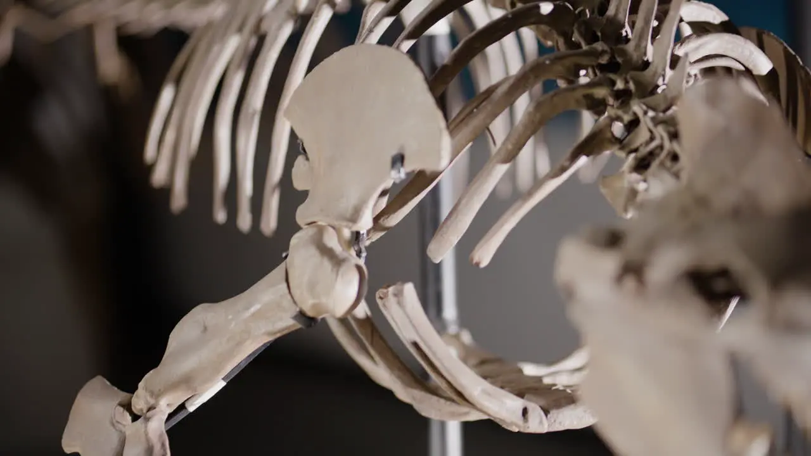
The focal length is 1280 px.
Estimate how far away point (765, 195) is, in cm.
113.4
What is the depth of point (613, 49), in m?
1.595
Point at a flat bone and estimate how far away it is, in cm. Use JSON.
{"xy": [378, 136], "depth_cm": 148.3}
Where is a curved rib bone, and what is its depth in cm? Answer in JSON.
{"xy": [485, 119], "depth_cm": 153.2}
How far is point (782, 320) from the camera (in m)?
1.087
